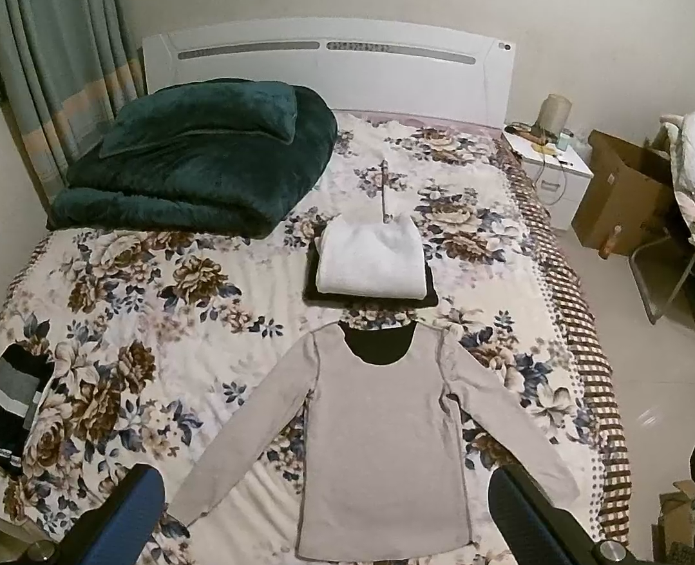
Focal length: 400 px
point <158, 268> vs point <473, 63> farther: Point <473, 63>.
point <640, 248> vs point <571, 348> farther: Point <640, 248>.
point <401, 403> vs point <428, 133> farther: Point <428, 133>.
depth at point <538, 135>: 6 ft.
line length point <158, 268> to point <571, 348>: 4 ft.
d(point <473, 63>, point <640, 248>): 5 ft.
